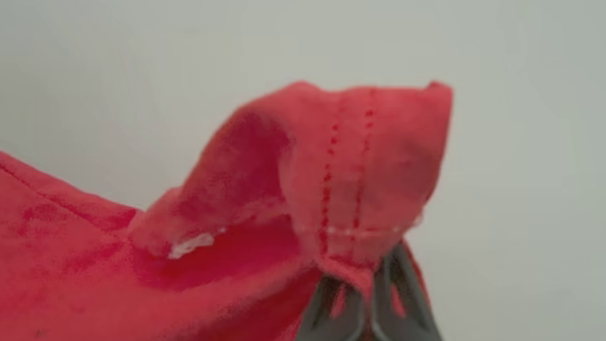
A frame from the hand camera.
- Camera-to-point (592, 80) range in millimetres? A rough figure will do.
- 302 millimeters.
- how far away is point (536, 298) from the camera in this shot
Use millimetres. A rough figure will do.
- 305 millimeters.
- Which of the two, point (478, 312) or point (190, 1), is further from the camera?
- Point (190, 1).
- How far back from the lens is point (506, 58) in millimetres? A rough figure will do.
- 317 millimeters.
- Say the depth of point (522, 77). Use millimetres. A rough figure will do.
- 313 millimeters.
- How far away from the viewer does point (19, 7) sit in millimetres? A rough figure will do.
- 442 millimeters.
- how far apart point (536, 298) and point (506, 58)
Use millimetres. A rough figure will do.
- 156 millimeters.
